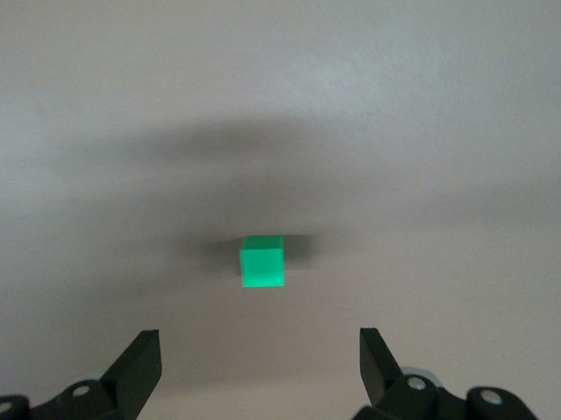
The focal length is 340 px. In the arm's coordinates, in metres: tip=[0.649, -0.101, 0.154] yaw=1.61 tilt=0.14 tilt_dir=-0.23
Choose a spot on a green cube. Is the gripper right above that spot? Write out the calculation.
Green cube: pixel (261, 254)
Where the gripper would land: (274, 236)
Error right in the picture ≈ -0.010 m
Error up in the picture ≈ -0.011 m
Picture right, in the arm's axes = (cos(yaw), sin(yaw)) = (cos(1.61), sin(1.61)) = (-0.039, 0.999)
Picture up, in the arm's axes = (-sin(yaw), cos(yaw)) = (-0.999, -0.039)
Move = error right × picture right + error up × picture up = -0.010 × (-0.039, 0.999) + (-0.011) × (-0.999, -0.039) = (0.011, -0.010) m
New position = tip + move = (0.649, -0.101) + (0.011, -0.010) = (0.660, -0.111) m
Distance to move = √(0.011² + (-0.010)²) = 0.015 m
Lined up (within 0.02 m)? 0.015 < 0.02, so yes
